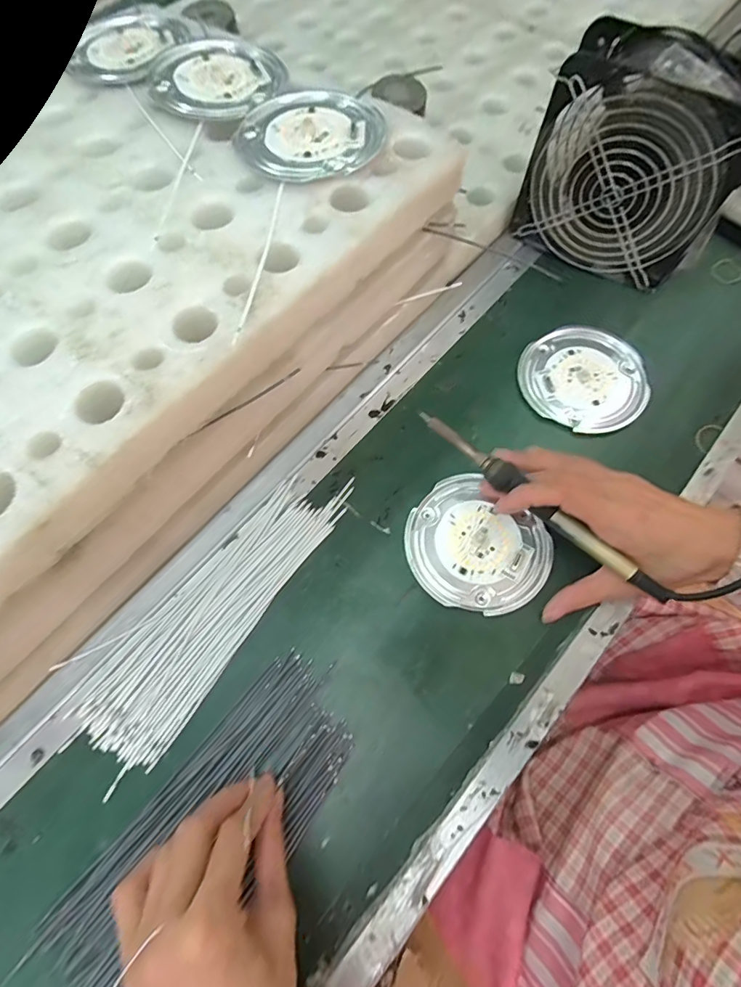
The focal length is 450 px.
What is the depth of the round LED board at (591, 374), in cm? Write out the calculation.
Opposite edges: (517, 382), (649, 382)
Physical size ≈ 11.4 cm
Size in the image = 649 - 517 = 132 px
Depth = focal length · physical size / size in the image = 450 · 11.4 / 132 = 38.9 cm
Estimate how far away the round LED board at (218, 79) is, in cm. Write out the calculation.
Opposite edges: (149, 79), (288, 79)
Physical size ≈ 11.0 cm
Size in the image = 288 - 149 = 139 px
Depth = focal length · physical size / size in the image = 450 · 11.0 / 139 = 35.6 cm
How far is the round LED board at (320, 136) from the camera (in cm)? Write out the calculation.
Opposite edges: (234, 148), (387, 125)
Physical size ≈ 10.9 cm
Size in the image = √((387 - 234)² + (148 - 125)²) = 155 px
Depth = focal length · physical size / size in the image = 450 · 10.9 / 155 = 31.6 cm
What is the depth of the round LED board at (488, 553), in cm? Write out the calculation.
Opposite edges: (413, 508), (534, 597)
Physical size ≈ 11.3 cm
Size in the image = √((534 - 413)² + (597 - 508)²) = 150 px
Depth = focal length · physical size / size in the image = 450 · 11.3 / 150 = 33.9 cm
